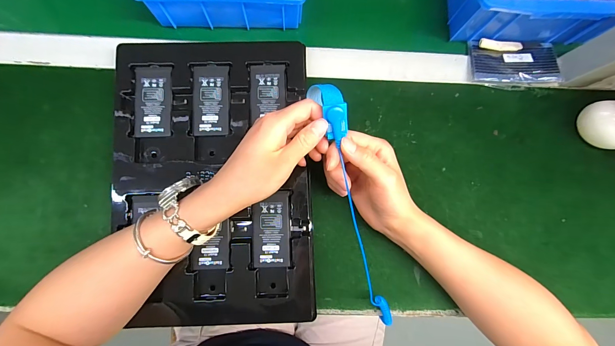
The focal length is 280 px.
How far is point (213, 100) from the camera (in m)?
0.340
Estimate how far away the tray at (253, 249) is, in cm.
34.0
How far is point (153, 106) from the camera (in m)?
0.339
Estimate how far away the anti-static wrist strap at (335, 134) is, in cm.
29.9
